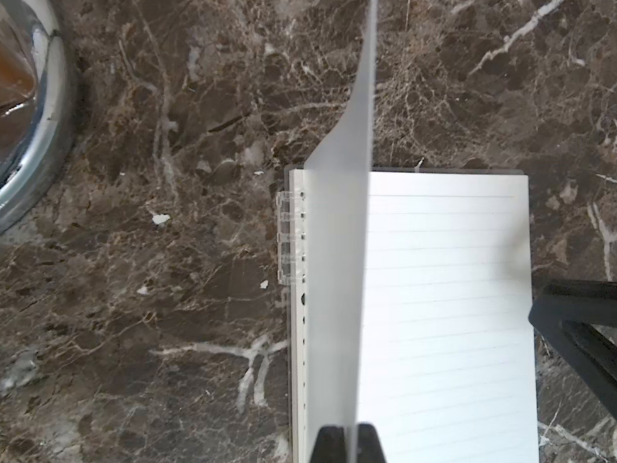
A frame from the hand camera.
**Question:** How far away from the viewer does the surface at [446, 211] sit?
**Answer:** About 23.6 cm

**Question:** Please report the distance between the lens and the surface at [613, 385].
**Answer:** About 18.8 cm

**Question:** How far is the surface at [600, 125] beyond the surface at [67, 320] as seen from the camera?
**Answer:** About 7.2 cm

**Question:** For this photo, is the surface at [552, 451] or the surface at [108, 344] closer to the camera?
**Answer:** The surface at [108, 344]

